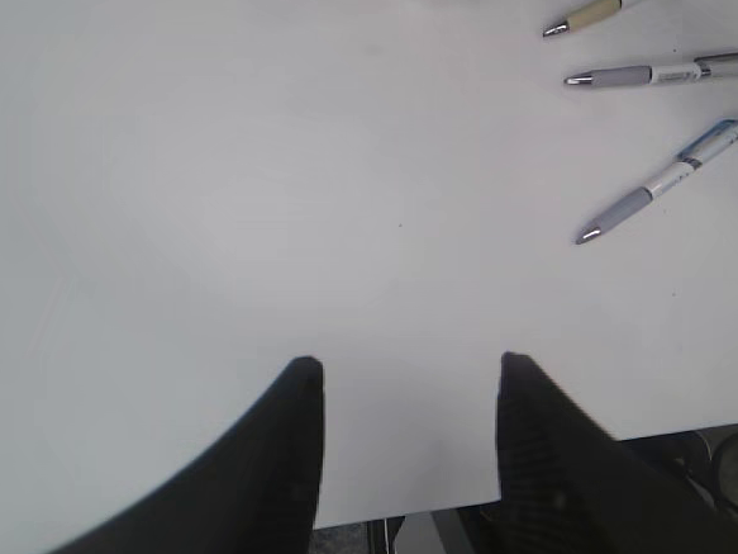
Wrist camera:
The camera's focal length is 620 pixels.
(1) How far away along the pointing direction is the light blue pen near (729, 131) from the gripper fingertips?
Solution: 30.4 centimeters.
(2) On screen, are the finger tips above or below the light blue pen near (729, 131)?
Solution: Below.
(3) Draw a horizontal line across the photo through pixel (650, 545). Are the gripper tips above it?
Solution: Yes.
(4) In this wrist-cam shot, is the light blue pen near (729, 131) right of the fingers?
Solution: Yes.
